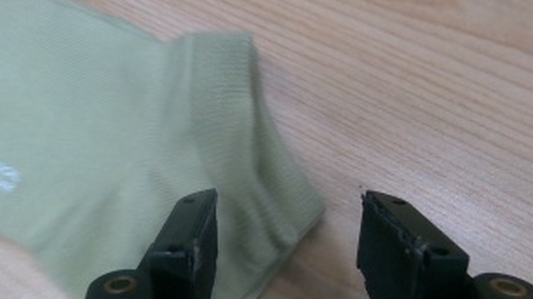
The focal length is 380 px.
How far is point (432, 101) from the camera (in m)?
0.131
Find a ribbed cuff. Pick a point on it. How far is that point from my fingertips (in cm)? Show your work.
Where the fingertips would meet: at (281, 226), depth ≈ 11.2 cm
Ribbed cuff: at (232, 127), depth ≈ 12.4 cm
Forward = object depth - fingertip depth = 12.4 - 11.2 = 1.2 cm
Right of the fingertips ≈ -1.5 cm
Down from the fingertips ≈ -3.2 cm
Straight-line distance = √(forward² + right² + down²) = √(1.2² + (-1.5)² + (-3.2)²) = 3.7 cm
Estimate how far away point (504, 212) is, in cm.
12.2
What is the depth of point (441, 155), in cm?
12.6
